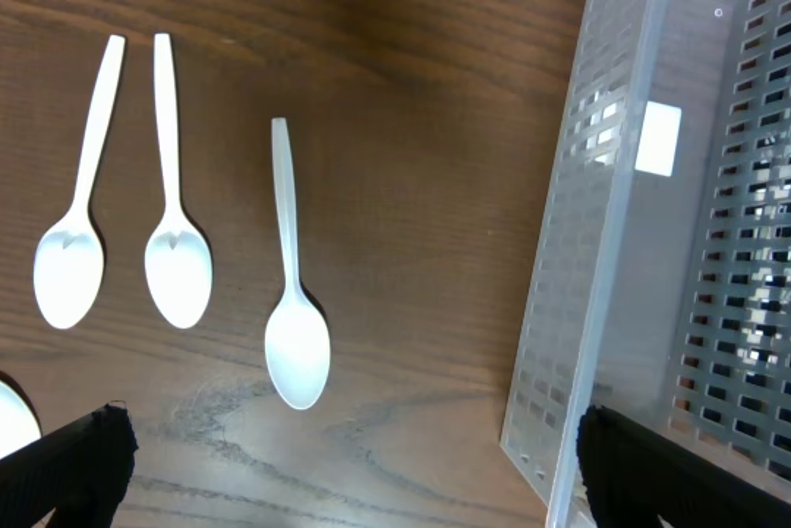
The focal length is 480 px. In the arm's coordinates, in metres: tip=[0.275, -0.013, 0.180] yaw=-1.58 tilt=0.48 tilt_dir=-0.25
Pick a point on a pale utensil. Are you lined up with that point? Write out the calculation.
Pale utensil: at (296, 329)
Where the gripper would land: (311, 324)
Gap right in the image ~ -0.009 m
Gap up in the image ~ -0.003 m
Image right, in the arm's axes = (cos(yaw), sin(yaw)) = (cos(-1.58), sin(-1.58)) = (-0.009, -1.000)
Image up, in the arm's axes = (-sin(yaw), cos(yaw)) = (1.000, -0.009)
Move = gap right * image right + gap up * image up = -0.009 * (-0.009, -1.000) + (-0.003) * (1.000, -0.009) = (-0.003, 0.009) m
Target = tip + move = (0.275, -0.013) + (-0.003, 0.009) = (0.272, -0.004) m
Distance to move = sqrt((-0.003)**2 + 0.009**2) = 0.009 m
Lined up (within 0.02 m)? 0.009 < 0.02, so yes
